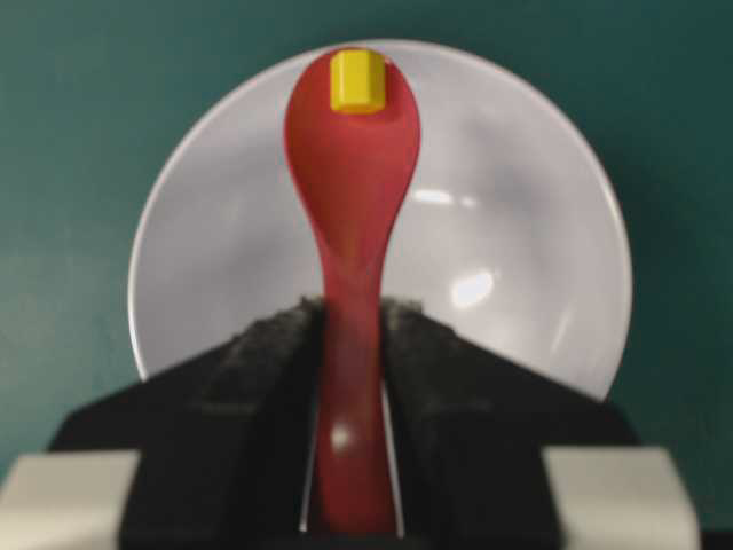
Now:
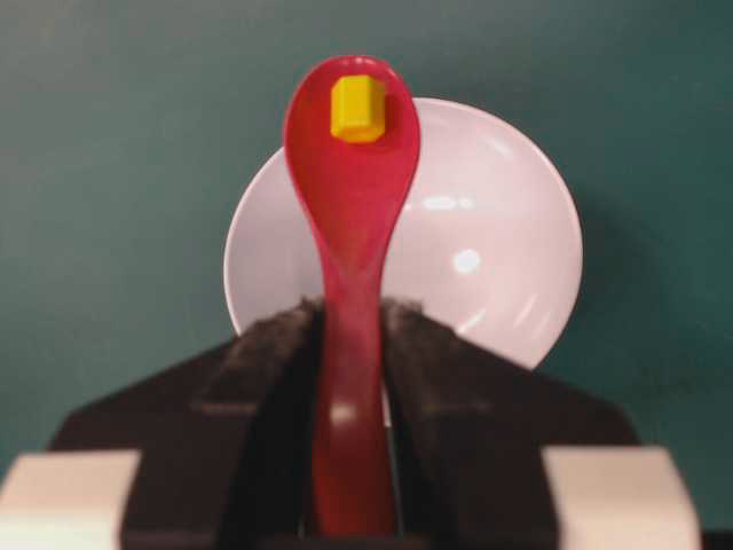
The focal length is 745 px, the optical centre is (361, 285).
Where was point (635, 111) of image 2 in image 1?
[684, 40]
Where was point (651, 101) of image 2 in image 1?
[705, 25]
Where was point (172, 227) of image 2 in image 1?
[75, 206]
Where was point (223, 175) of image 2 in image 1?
[140, 134]
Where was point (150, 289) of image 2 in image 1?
[51, 292]
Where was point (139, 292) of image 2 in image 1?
[37, 297]
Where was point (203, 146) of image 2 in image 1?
[111, 91]
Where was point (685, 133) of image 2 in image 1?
out of view
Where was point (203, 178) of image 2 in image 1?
[113, 137]
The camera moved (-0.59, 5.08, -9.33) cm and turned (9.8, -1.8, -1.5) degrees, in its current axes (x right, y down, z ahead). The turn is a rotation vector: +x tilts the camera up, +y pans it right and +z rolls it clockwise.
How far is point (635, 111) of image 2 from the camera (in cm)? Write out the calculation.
In image 1: (684, 40)
Lens distortion: small
With the camera's turn undone = (684, 40) rotated by (-9.8, 1.8, 1.5) degrees = (703, 181)
Disparity in y = 181 - 111 = 70 px
Pixels from centre = 181 - 285 = -104 px
Depth = (focal length * move down - pixels from centre * move ahead) / disparity = (745 * 5.08 - (-104) * (-9.33)) / 70 = (3784.6 - 970.32) / 70 = 2814.28 / 70 = 40.2 cm
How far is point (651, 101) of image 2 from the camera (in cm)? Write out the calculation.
In image 1: (705, 25)
Lens distortion: small
With the camera's turn undone = (705, 25) rotated by (-9.8, 1.8, 1.5) degrees = (723, 167)
Disparity in x = 723 - 651 = 72 px
Pixels from centre = 723 - 361 = 362 px
Depth = (focal length * move right - pixels from centre * move ahead) / disparity = (745 * (-0.59) - 362 * (-9.33)) / 72 = (-439.55 - (-3377.46)) / 72 = 2937.91 / 72 = 40.8 cm
